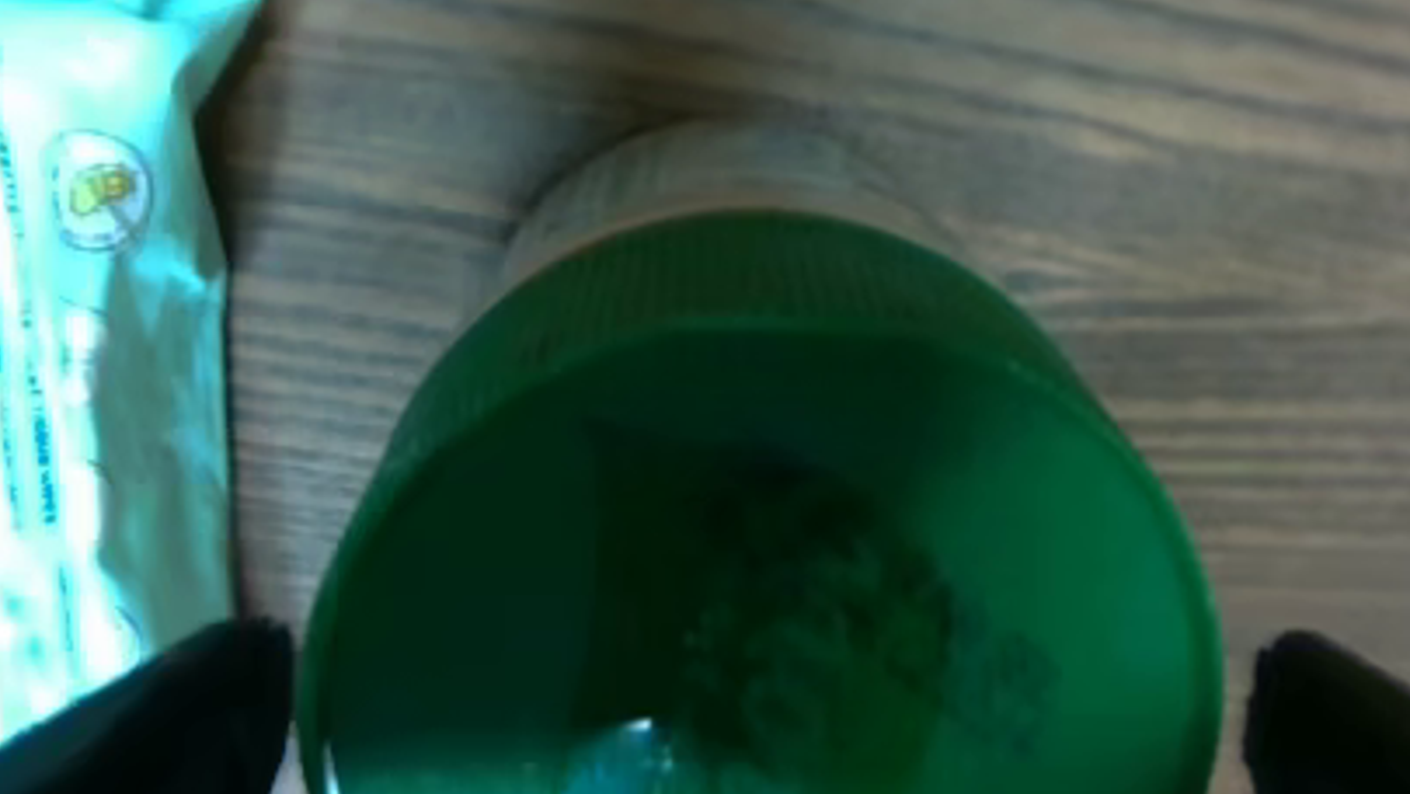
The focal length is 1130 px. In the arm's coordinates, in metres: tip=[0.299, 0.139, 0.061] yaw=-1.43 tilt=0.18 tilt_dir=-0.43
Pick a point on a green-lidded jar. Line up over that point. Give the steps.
Green-lidded jar: at (764, 639)
Where the gripper would land: (771, 685)
Offset right in the image: about -0.001 m
Offset up in the image: about 0.014 m
Image right, in the arm's axes = (cos(yaw), sin(yaw)) = (cos(-1.43), sin(-1.43)) = (0.140, -0.990)
Image up, in the arm's axes = (-sin(yaw), cos(yaw)) = (0.990, 0.140)
Move = offset right * image right + offset up * image up = -0.001 * (0.140, -0.990) + 0.014 * (0.990, 0.140) = (0.014, 0.003) m
Target = tip + move = (0.299, 0.139) + (0.014, 0.003) = (0.313, 0.142) m
Length of the move = sqrt(0.014^2 + 0.003^2) = 0.014 m
Lined up already (within 0.02 m)? 0.014 < 0.02, so yes
